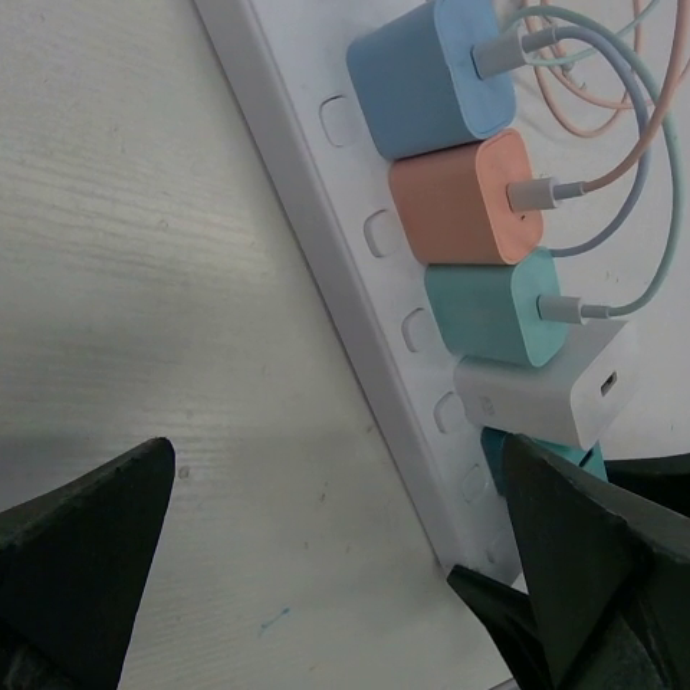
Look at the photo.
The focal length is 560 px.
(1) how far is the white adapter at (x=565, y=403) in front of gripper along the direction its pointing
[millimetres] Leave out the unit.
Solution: 38
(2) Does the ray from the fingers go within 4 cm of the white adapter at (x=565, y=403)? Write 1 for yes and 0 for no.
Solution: 0
